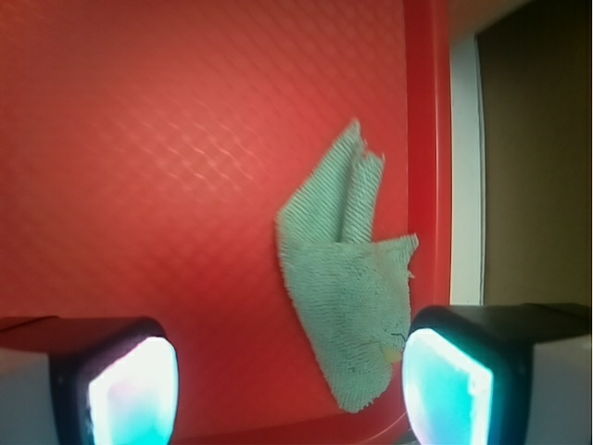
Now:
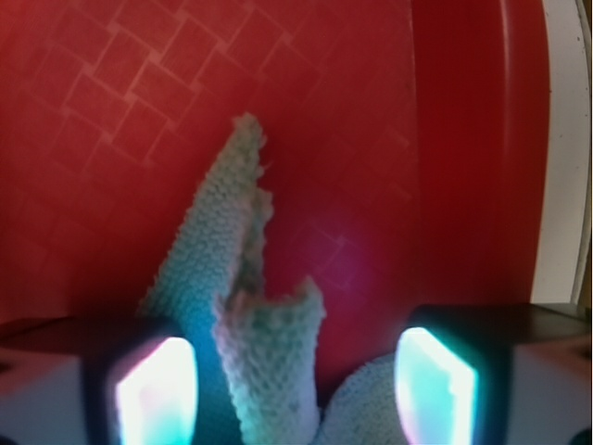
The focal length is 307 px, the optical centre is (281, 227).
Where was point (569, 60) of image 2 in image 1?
[464, 129]
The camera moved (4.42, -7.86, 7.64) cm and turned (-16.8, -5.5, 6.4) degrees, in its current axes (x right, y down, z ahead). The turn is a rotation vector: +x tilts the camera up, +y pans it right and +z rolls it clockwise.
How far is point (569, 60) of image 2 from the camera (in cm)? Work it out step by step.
Same point in image 1: (464, 129)
Lens distortion: too large to triangulate
Depth ≈ 6.7 cm
